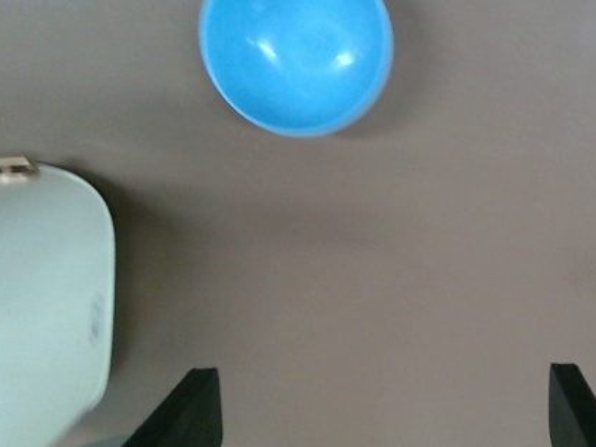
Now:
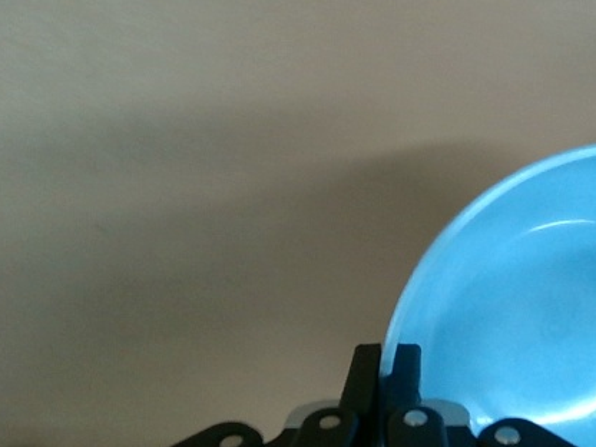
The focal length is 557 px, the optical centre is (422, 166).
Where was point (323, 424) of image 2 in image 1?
on the gripper
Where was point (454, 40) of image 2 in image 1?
out of view
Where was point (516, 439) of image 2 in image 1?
on the gripper
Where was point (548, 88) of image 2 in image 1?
[482, 1]
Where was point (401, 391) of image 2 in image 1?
on the gripper
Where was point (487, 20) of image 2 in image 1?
out of view
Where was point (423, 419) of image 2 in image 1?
on the gripper
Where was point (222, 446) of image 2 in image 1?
on the gripper
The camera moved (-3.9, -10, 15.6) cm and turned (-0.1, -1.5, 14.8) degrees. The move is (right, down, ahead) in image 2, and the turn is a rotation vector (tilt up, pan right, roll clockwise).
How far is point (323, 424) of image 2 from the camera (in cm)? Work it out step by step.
In image 1: it moves with the camera, so can't triangulate
Estimated depth ≈ 11.6 cm
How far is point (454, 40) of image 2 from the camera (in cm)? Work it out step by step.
In image 1: out of view, so can't triangulate
Estimated depth ≈ 27.4 cm
